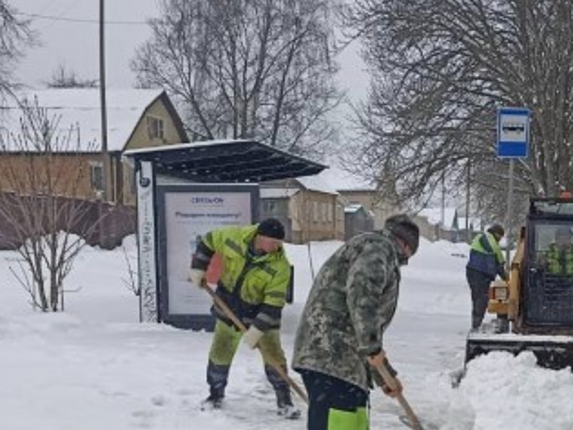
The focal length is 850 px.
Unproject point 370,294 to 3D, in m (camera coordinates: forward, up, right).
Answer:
(4.13, -0.39, 0.41)

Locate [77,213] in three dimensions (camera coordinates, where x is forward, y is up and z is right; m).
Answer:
(14.35, 0.02, -3.36)

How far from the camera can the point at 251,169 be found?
513 inches

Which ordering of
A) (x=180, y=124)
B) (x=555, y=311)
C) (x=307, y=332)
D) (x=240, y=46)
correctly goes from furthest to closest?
1. (x=180, y=124)
2. (x=240, y=46)
3. (x=555, y=311)
4. (x=307, y=332)

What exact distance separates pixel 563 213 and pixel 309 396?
7.01 m

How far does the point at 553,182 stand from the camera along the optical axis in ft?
61.6

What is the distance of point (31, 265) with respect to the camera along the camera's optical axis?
1157 cm

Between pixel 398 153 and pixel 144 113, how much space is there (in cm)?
2279

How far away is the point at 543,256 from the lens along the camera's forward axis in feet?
33.5

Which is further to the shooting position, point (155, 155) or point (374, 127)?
point (374, 127)

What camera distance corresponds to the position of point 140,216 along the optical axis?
10.9m

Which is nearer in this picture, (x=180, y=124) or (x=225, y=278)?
(x=225, y=278)

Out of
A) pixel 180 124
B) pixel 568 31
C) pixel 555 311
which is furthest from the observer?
pixel 180 124

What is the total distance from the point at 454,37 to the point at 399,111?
6.60 feet

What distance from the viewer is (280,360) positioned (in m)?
6.77

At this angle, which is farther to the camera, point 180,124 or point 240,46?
point 180,124

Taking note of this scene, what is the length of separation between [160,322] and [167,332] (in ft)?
2.15

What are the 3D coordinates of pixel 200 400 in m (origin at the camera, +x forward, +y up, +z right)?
(7.05, -1.52, -0.70)

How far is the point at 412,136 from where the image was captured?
19.0m

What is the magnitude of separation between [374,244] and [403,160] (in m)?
15.6

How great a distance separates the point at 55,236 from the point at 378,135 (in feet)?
32.6

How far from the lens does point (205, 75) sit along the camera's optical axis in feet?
121

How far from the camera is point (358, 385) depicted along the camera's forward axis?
4.17 meters
